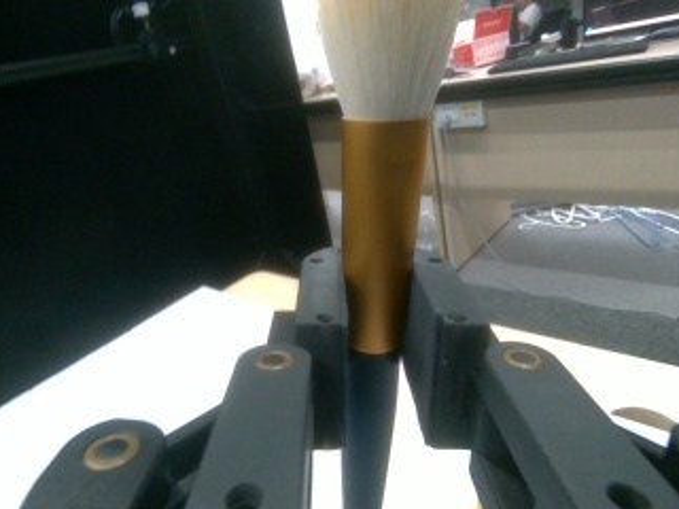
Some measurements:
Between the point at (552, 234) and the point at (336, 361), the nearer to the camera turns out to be the point at (336, 361).
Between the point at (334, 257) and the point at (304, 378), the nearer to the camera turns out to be the point at (304, 378).
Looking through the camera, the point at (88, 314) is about 1163 mm away.
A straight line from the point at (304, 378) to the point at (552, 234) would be 2182 mm long.
